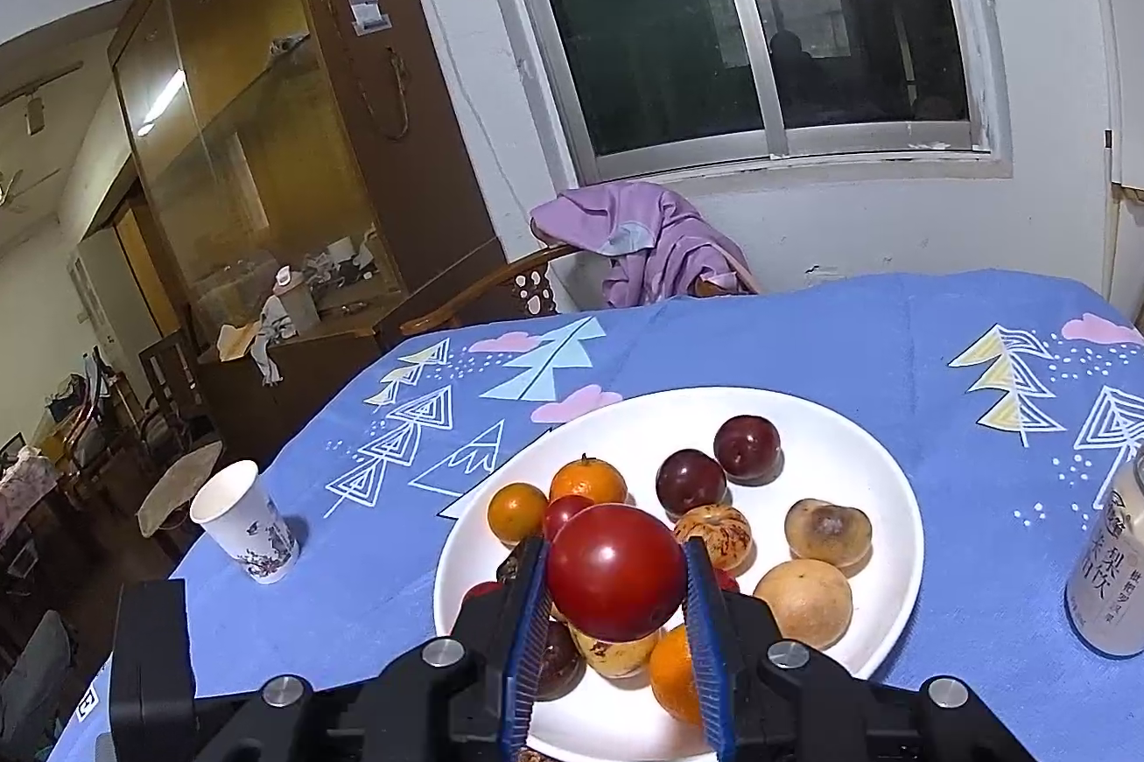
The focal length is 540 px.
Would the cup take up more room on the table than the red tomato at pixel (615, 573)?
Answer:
Yes
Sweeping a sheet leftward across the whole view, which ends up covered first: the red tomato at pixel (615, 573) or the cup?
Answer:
The red tomato
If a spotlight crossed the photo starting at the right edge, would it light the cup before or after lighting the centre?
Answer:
After
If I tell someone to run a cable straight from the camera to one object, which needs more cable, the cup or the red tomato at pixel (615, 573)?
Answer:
The cup
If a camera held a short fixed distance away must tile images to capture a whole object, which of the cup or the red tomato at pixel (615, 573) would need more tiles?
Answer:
The cup
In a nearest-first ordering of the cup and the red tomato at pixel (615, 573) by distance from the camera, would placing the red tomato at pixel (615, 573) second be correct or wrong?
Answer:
Wrong
